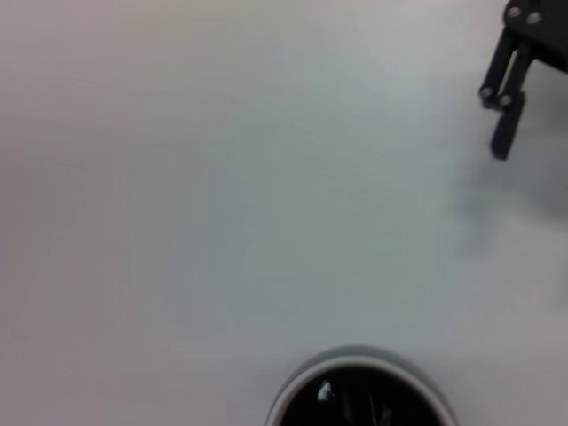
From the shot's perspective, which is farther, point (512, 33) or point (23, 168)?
point (23, 168)

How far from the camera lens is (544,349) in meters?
0.274

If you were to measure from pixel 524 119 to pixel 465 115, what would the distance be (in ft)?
0.104

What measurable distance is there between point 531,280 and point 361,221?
0.092m

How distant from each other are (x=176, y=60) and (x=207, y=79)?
27 millimetres

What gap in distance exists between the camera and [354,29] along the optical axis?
344 mm

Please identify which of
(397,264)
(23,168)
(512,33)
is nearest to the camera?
(512,33)

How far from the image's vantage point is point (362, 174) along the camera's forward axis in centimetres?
31.5

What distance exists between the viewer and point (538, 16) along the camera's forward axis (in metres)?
0.226

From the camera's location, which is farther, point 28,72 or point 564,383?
point 28,72

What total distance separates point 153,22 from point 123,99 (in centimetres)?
5.9

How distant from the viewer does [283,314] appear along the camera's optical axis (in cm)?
30.2

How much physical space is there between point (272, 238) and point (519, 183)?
5.52 inches

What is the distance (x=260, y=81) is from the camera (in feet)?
1.137

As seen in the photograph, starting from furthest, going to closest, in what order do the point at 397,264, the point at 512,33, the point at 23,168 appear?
1. the point at 23,168
2. the point at 397,264
3. the point at 512,33

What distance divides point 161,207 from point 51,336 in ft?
0.335

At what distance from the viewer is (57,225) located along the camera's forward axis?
1.143 feet

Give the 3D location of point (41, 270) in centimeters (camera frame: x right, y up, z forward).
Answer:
(-14.9, -3.5, 34.3)

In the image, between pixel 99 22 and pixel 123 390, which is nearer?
pixel 123 390

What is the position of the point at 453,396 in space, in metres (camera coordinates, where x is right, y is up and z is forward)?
(0.088, -0.091, 0.274)

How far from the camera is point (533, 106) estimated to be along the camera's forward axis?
12.17 inches

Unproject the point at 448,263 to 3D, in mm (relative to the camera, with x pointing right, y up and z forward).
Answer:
(92, -26, 293)

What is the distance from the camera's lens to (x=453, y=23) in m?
0.332
